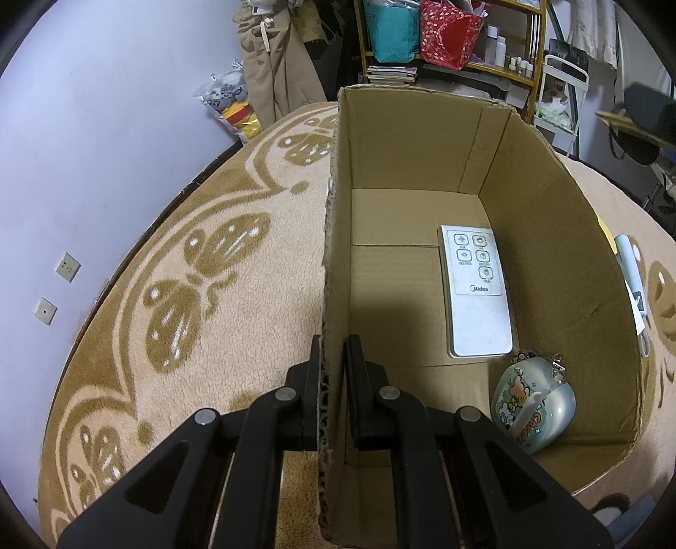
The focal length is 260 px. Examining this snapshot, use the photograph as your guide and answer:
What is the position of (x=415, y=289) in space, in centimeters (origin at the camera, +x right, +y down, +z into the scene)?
(6.0, 1.0, 18.7)

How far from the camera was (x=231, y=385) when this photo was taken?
0.581 feet

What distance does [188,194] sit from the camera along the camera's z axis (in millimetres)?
974

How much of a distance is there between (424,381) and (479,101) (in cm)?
21.1

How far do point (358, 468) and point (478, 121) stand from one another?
0.267 metres

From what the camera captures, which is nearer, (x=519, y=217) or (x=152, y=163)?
(x=519, y=217)

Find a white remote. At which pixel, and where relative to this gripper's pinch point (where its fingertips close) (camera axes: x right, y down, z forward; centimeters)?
(475, 292), offset (10.3, -2.3, 3.9)

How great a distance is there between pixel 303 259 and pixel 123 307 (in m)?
0.233

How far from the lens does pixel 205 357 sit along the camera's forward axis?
0.193 metres

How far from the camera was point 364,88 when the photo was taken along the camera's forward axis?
0.494 feet

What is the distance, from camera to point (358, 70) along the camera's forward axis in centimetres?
83.6

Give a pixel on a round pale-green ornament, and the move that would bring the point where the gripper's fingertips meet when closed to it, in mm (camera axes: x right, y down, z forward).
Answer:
[532,406], offset (106, 35, -35)

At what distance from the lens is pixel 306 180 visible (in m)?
0.295

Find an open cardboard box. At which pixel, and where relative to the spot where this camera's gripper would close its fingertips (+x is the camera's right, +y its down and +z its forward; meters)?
(549, 237), offset (0.143, -0.060, -0.003)

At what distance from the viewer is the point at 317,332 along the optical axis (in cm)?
19.1

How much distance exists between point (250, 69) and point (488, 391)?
1.149m

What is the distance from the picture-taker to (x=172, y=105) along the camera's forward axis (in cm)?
71.3

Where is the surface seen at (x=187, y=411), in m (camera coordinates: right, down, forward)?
(-0.121, 0.111, 0.168)

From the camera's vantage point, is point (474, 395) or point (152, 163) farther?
point (152, 163)

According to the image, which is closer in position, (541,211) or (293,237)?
(541,211)
